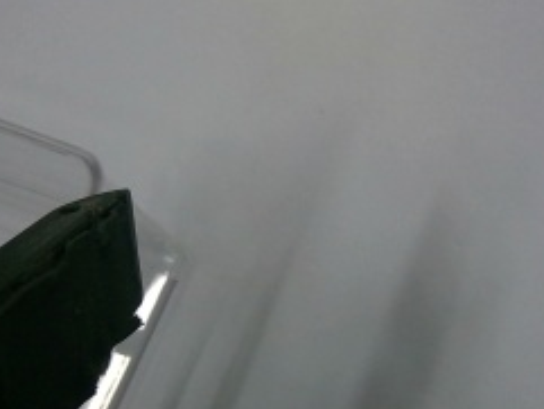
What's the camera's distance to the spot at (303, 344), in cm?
18.6
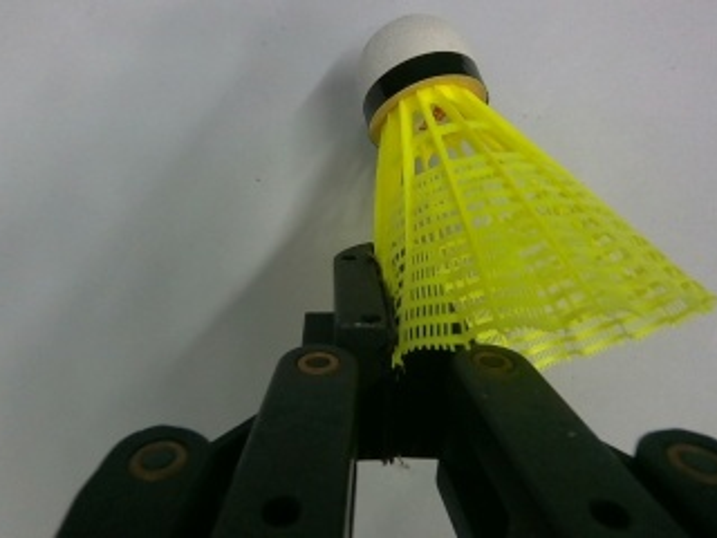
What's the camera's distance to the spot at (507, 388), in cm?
7.0
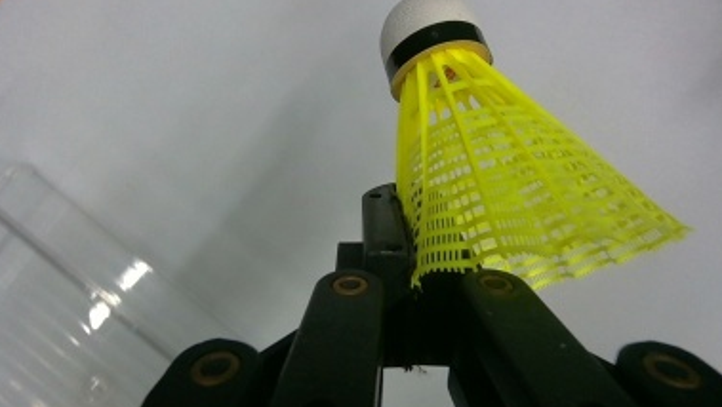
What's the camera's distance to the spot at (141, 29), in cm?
25.3
